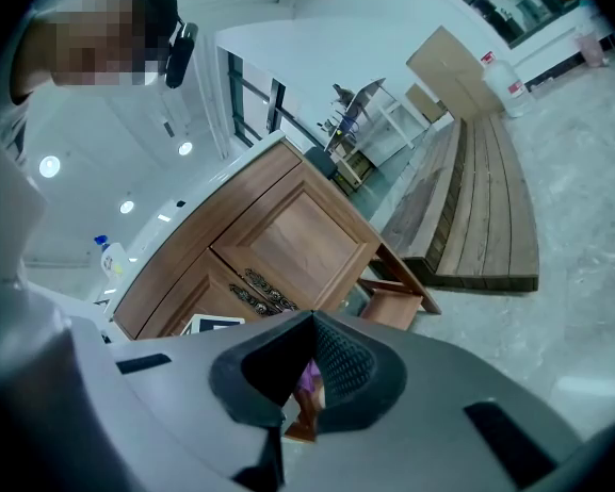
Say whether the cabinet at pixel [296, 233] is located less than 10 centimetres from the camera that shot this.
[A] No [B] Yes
A

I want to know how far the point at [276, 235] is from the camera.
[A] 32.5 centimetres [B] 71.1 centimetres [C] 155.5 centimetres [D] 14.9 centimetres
A

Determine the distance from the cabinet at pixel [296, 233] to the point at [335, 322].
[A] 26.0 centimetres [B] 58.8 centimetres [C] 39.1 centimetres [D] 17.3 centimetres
A

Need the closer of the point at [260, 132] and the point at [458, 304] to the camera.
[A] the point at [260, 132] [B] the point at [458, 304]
B

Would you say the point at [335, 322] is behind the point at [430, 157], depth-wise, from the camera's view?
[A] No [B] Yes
A

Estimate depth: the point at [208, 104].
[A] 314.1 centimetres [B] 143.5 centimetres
A

